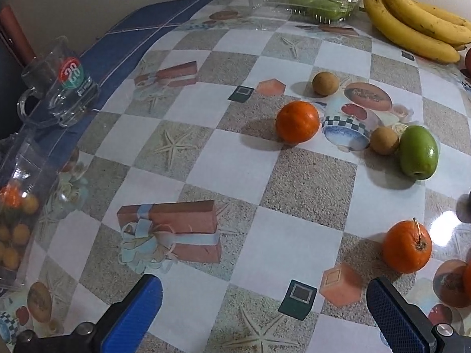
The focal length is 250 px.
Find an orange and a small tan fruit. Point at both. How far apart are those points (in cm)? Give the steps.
Orange: pixel (297, 120), depth ≈ 18.2 cm
Small tan fruit: pixel (383, 141), depth ≈ 18.2 cm
Gap across the image ≈ 7.5 cm
Depth gap = 18.2 − 18.2 = 0.0 cm
Total distance = √(gap across the image² + depth gap²) = √(7.5² + 0.0²) = 7.5 cm
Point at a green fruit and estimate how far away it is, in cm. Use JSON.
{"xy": [417, 148], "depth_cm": 16.2}
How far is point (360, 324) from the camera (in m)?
0.15
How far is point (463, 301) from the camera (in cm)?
13.9
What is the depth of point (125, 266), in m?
0.17
